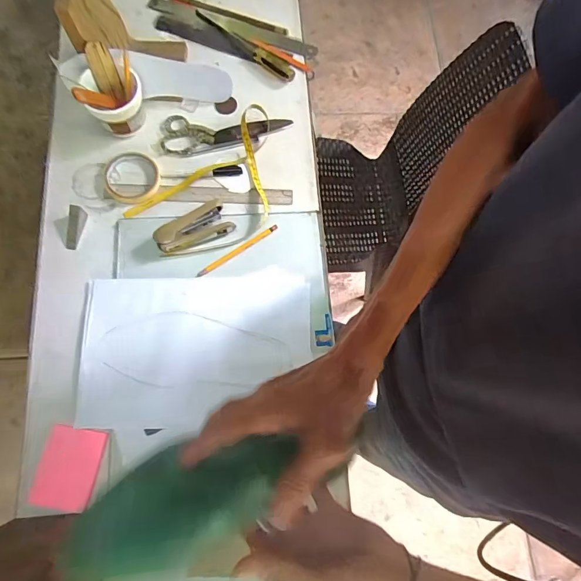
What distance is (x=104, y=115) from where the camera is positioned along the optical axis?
0.593m

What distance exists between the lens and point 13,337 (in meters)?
1.249

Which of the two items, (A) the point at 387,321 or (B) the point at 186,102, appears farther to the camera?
(B) the point at 186,102

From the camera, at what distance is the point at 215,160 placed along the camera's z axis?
2.164 feet

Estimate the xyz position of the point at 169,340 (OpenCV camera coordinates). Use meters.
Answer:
(-0.179, 0.074, 0.582)

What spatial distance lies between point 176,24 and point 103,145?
0.263 meters

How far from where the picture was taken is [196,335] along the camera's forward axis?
0.586m

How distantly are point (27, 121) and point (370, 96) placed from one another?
1.316 meters

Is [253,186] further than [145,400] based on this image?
Yes

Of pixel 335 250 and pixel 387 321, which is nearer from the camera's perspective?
pixel 387 321

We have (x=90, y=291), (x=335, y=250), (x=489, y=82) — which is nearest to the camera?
(x=90, y=291)

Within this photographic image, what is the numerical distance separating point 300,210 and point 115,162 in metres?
0.311

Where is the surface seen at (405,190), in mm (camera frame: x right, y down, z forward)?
(292, -253, 995)

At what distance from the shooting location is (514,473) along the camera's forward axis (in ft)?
0.908

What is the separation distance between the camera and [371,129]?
1537mm

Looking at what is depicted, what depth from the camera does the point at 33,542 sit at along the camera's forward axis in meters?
0.431

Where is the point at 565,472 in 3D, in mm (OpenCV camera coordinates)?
(175, 116, 250)

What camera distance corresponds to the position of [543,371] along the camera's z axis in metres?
0.232

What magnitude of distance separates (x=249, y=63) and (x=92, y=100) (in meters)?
0.280

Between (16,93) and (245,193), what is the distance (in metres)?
1.314

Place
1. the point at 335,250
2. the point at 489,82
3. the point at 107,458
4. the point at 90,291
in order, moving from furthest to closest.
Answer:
the point at 335,250 → the point at 489,82 → the point at 90,291 → the point at 107,458

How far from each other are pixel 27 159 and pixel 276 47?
42.65 inches

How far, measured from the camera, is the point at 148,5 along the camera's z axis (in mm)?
714
